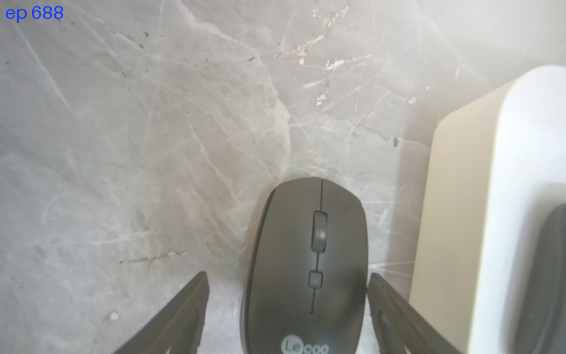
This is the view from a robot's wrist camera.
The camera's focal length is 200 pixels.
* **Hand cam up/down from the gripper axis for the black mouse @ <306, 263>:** up
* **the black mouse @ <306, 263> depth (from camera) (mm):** 88
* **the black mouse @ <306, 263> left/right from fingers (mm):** right: 10
